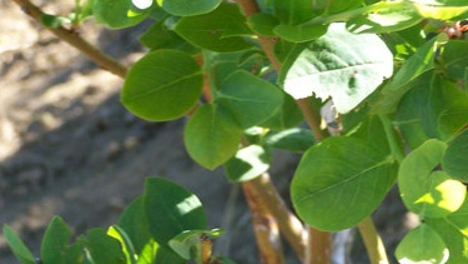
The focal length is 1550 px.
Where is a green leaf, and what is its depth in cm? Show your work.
Pixel: (338, 68)
Opposite edges: (281, 79), (393, 58)
Size in the image = sqrt((393 - 281)^2 + (79 - 58)^2) = 114 px
Physical size: about 4.5 cm
Depth = focal length * physical size / size in the image = 1550 * 4.5 / 114 = 61.2 cm
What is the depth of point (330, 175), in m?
0.644
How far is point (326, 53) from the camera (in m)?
0.608
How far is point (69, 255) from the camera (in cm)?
63.8
